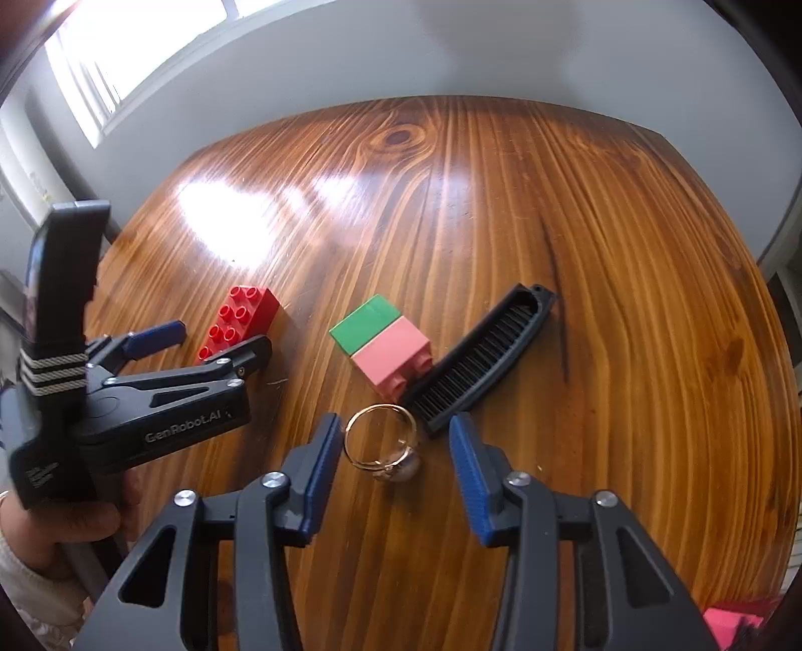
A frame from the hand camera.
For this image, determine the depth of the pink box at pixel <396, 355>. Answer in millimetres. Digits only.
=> 134
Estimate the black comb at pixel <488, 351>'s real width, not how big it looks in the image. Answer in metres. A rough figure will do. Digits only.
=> 0.03
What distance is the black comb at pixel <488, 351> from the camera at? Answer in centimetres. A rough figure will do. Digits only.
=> 14
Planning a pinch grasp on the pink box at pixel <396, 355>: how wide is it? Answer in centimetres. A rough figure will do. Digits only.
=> 3
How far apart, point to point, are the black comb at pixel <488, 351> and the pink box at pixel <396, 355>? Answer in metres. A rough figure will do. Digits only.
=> 0.05
